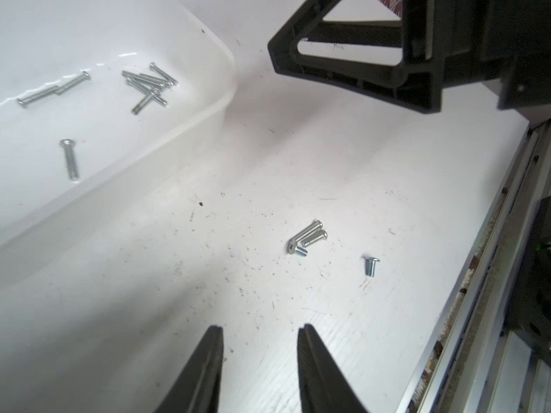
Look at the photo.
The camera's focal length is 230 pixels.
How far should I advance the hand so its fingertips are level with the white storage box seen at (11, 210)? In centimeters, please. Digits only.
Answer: 8.5
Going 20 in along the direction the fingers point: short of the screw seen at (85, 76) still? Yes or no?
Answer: no
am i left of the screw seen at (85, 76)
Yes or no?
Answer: no
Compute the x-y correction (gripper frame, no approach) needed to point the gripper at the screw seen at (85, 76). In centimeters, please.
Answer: 16.8 left, 8.8 up
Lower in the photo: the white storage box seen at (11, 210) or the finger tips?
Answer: the finger tips
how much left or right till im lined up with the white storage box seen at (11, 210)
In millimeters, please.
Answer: 181 left
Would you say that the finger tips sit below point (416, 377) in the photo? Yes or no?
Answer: no
